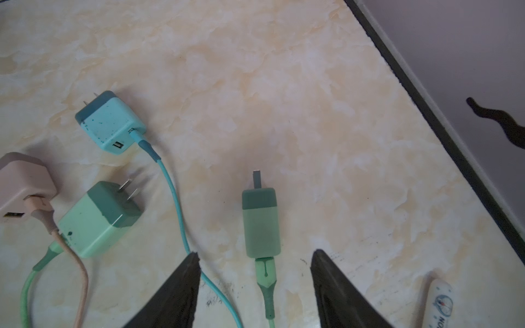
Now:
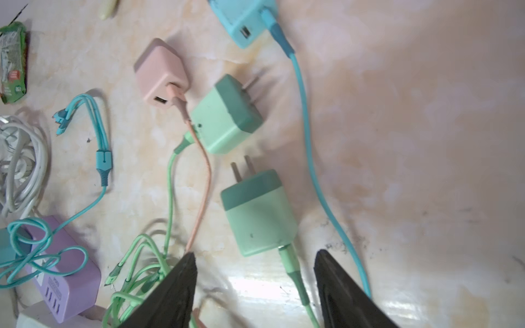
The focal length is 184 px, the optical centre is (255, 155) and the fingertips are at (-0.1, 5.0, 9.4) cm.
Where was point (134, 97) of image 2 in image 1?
out of view
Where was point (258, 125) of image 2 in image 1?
[137, 217]
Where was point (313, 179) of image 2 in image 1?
[187, 250]
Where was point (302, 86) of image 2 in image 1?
[169, 181]
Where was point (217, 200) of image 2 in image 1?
[97, 306]
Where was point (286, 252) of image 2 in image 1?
out of view
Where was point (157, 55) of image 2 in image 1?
[13, 170]
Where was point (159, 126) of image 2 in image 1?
[9, 244]
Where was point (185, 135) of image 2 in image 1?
[51, 246]
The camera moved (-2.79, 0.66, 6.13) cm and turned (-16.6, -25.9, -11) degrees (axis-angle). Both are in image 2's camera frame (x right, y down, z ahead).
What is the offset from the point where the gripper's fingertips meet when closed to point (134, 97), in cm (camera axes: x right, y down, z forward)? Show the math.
Match in image 1: out of view, so can't triangulate
Depth ≈ 21.8 cm
Right of the camera ≈ -14.3 cm
Down from the camera ≈ -6.4 cm
Offset = (right, down, depth) - fingertips = (-14.3, -6.4, 21.8) - (-0.1, 5.0, 9.4) = (-14.2, -11.4, 12.4) cm
Between the fingers? no
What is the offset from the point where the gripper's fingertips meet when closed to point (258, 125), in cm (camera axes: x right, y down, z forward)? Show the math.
Match in image 1: (137, 217)
Lens distortion: small
Corrected for the turn = (137, 217) rotated by (16.6, 25.9, 11) degrees = (232, 144)
Shift in x = 232 - 258 = -26 px
Pixels from centre = 232 - 255 = -23 px
Depth = (focal length · move right - pixels from centre · move ahead) / shift = (184 · (-2.79) - (-23) · 6.13) / (-26) = (-513.36 - (-140.99)) / (-26) = -372.37 / (-26) = 14.3 cm
Right of the camera = (x - centre x) · depth / focal length = (258 - 255) · 14.3 / 184 = 0.2 cm
Down from the camera = (y - centre y) · depth / focal length = (125 - 155) · 14.3 / 184 = -2.3 cm
Offset = (right, down, depth) - fingertips = (0.2, -2.3, 14.3) - (-0.1, 5.0, 9.4) = (0.3, -7.3, 4.9) cm
Between the fingers? no
